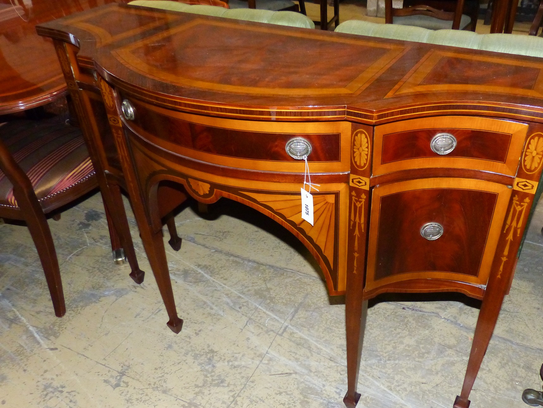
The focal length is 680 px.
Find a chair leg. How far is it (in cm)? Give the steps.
Pixel: (46, 255)
Endpoints: (30, 204), (62, 316)
Size in pixels = sqrt((62 - 30)^2 + (316 - 204)^2) = 116 px
True size ≈ 34.1 cm
Depth = focal length * true size / size in pixels = 680 * 34.1 / 116 = 199.9 cm
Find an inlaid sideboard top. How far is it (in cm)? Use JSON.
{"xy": [310, 70], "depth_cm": 145.3}
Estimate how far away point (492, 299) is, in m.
1.53
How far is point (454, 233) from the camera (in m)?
1.48
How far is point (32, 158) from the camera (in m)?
1.95
